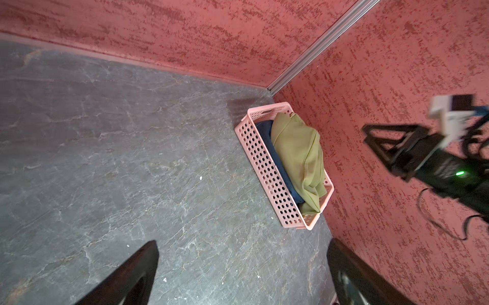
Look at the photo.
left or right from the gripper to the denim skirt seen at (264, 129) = right
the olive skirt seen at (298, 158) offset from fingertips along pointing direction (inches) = 12.8
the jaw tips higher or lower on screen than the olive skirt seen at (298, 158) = lower
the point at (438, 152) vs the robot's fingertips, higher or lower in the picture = higher
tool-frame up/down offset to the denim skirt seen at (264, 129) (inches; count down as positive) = +3.2
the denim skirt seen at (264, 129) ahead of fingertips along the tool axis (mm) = 405
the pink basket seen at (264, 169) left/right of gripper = right
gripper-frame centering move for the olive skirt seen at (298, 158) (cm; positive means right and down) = (+14.5, +12.8)
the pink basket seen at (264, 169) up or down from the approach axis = down
